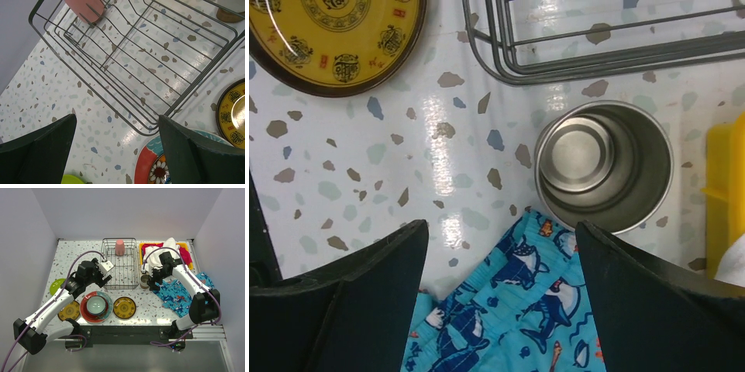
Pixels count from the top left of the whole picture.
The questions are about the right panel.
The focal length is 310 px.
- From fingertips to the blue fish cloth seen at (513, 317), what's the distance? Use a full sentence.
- From the end effector fingertips to the blue fish cloth seen at (513, 317) it is 130 mm.
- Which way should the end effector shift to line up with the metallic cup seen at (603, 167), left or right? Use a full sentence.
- Relative to the gripper, the metallic cup seen at (603, 167) is on the right.
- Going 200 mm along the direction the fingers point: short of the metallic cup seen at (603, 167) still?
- no
